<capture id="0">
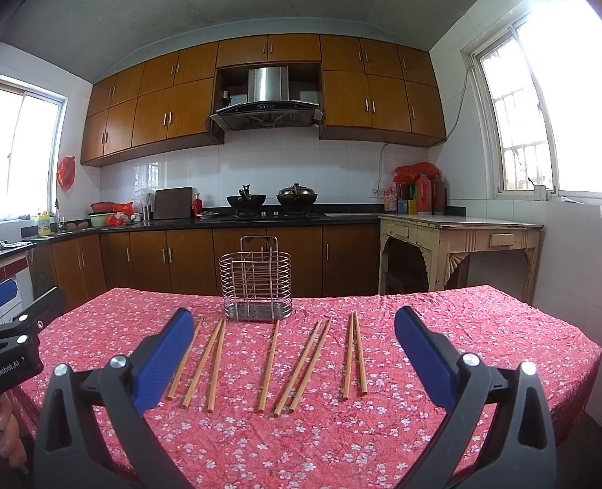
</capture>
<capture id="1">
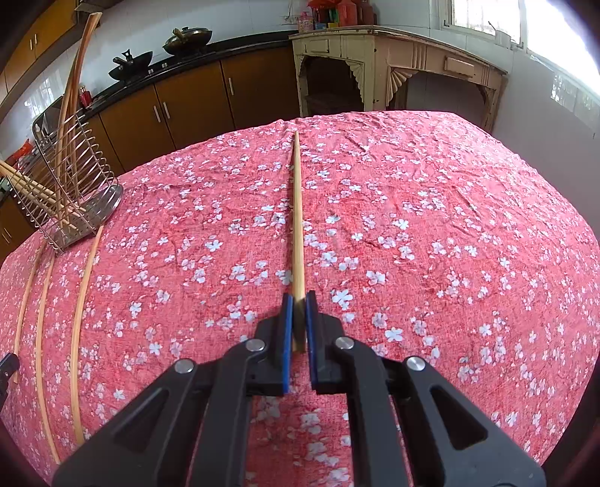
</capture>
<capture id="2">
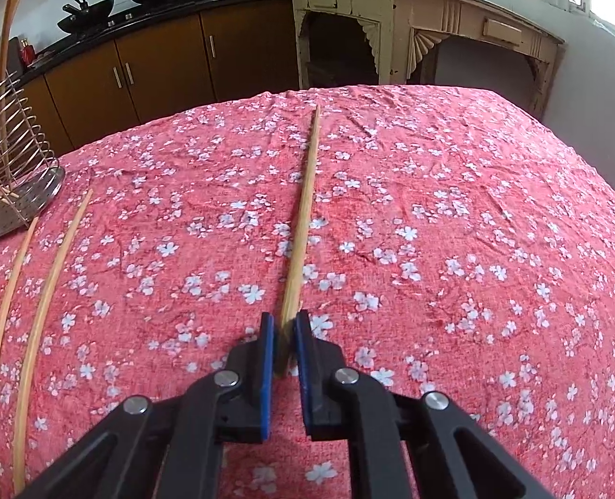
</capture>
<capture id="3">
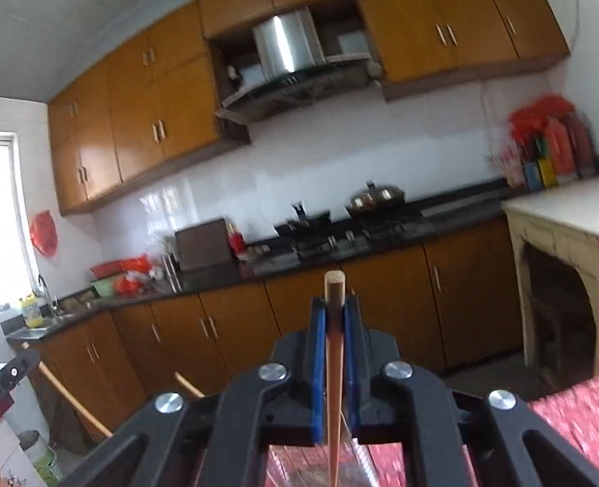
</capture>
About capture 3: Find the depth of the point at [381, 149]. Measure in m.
1.8 meters
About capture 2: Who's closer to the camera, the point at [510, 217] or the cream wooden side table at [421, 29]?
the point at [510, 217]
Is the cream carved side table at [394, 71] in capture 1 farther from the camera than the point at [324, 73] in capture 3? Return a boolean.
false
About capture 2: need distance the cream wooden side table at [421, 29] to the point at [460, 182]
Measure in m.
0.5 meters
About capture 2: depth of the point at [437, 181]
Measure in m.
0.2 meters
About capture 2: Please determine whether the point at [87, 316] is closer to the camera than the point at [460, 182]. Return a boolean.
true
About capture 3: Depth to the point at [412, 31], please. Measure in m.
1.3 meters
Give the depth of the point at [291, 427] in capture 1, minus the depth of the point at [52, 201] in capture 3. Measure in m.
-2.0 meters
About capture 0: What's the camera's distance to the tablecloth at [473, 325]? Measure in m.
0.4 meters
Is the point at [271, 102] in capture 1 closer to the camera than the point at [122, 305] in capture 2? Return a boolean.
false
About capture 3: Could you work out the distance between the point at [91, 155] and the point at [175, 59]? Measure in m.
0.9 meters
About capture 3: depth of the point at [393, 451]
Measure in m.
0.4 meters
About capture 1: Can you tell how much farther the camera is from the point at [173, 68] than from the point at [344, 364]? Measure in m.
0.7 meters
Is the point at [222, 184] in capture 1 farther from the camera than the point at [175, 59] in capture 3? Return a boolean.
false
